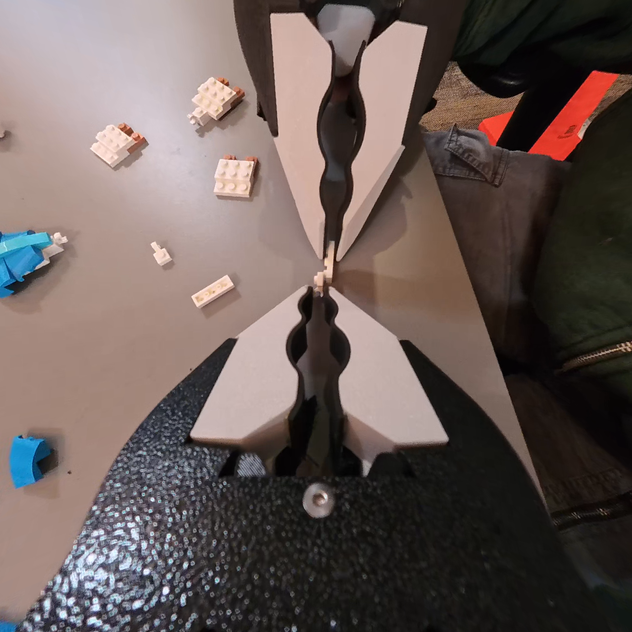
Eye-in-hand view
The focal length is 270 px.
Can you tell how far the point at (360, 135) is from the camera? 5.1 inches.
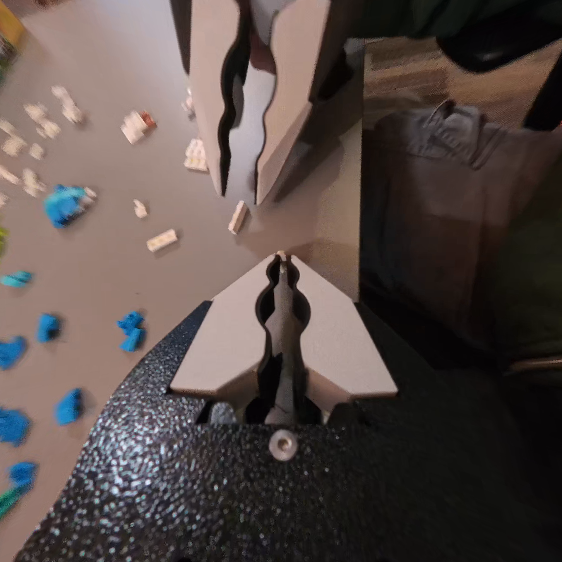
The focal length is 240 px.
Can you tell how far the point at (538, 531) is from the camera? 6.5 inches.
